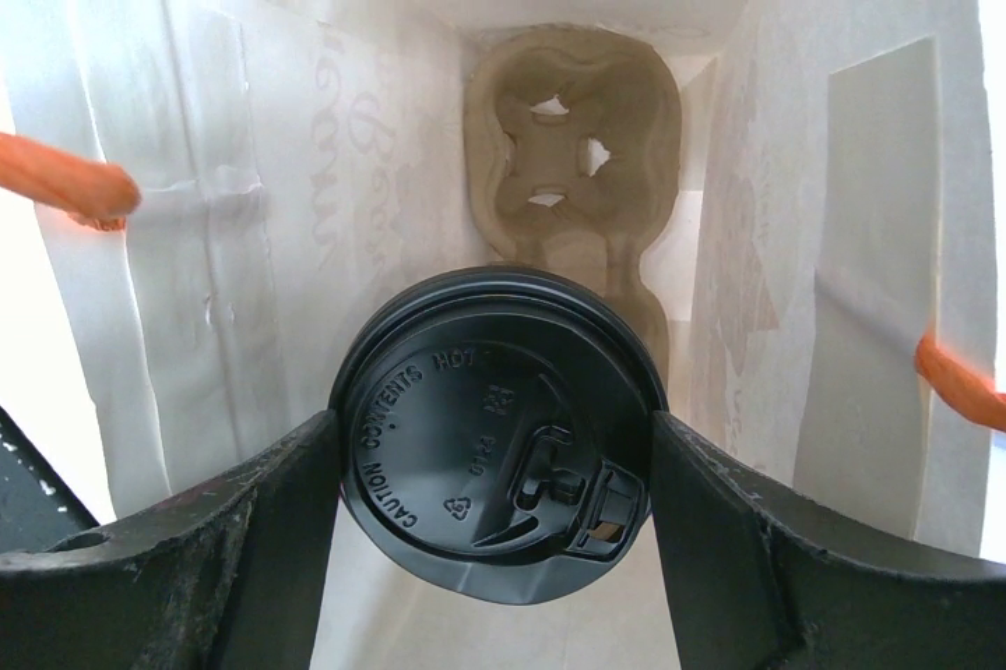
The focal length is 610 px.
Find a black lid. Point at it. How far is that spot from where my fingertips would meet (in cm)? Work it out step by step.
Where the fingertips would meet: pixel (498, 422), depth ≈ 14.9 cm
Black lid: pixel (499, 394), depth ≈ 14.1 cm
Forward = object depth - fingertip depth = 14.1 - 14.9 = -0.8 cm
Right of the fingertips ≈ 0.0 cm
Down from the fingertips ≈ -0.8 cm
Straight-line distance = √(forward² + right² + down²) = √((-0.8)² + 0.0² + (-0.8)²) = 1.1 cm
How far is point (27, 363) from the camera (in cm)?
24.9
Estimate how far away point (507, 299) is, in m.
0.141
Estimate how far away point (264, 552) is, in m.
0.093
